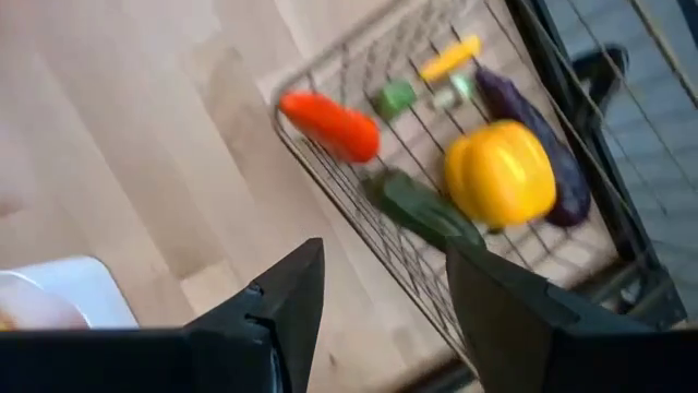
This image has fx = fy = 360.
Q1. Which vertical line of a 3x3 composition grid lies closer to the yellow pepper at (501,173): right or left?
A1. right

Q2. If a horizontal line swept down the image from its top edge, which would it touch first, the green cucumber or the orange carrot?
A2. the orange carrot

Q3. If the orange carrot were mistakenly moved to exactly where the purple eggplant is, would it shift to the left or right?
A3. right

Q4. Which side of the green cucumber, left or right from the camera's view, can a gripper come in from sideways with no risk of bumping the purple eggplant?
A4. left

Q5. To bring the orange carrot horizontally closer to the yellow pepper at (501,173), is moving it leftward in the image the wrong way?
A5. yes

